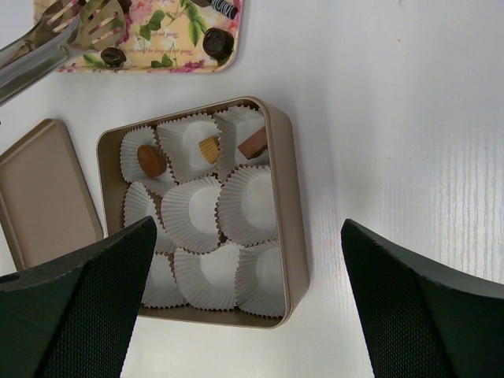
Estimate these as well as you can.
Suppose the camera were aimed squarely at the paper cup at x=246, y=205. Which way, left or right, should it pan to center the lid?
Left.
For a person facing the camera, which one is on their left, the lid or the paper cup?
The paper cup.
